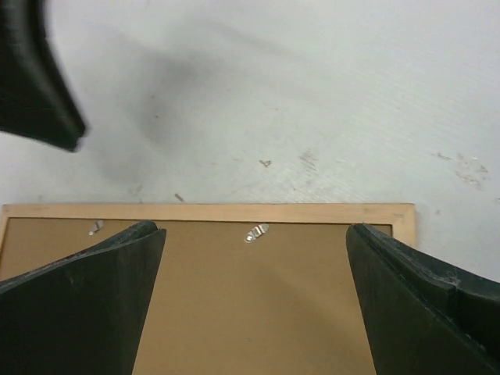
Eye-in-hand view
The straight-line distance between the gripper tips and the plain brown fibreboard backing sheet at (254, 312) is 14.2 centimeters.
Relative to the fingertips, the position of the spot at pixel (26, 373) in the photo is lower.
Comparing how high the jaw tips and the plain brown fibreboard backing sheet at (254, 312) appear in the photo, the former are higher.
